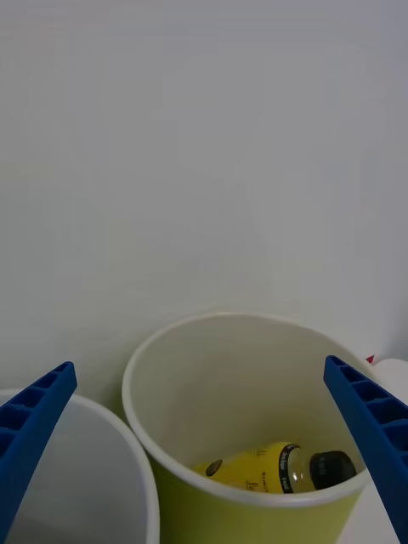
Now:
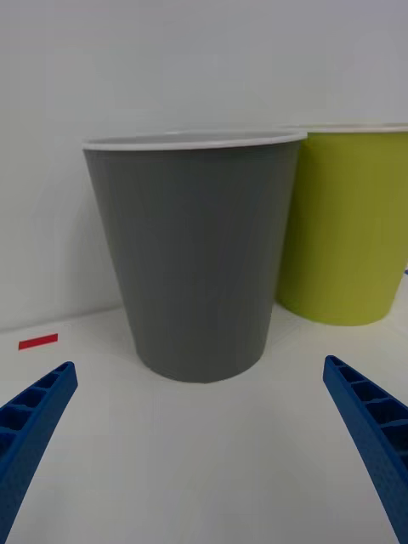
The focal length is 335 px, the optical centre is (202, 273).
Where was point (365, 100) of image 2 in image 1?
[269, 275]
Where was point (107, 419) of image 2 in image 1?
out of view
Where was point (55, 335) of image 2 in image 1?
out of view
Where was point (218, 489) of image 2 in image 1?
out of view
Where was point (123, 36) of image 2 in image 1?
out of view
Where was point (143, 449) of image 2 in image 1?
out of view
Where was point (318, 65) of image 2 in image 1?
[207, 249]
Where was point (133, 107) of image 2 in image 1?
out of view
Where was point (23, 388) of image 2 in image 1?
out of view
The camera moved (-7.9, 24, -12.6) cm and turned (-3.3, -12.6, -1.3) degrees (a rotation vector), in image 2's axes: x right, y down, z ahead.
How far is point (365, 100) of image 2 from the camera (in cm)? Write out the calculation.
Same point in image 1: (269, 275)
Lens distortion: small
With the camera's turn undone = (269, 275) rotated by (3.3, 12.6, 1.3) degrees = (351, 258)
Parallax in y = 258 - 100 = 158 px
Pixels from centre = 258 - 273 = -15 px
Depth = (focal length · move down - pixels from centre · move ahead) / parallax = (335 · 24 - (-15) · (-12.6)) / 158 = (8040 - 189) / 158 = 7851 / 158 = 49.7 cm
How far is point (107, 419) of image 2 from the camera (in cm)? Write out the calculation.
Same point in image 1: out of view, so can't triangulate
Depth by eye ≈ 30.1 cm
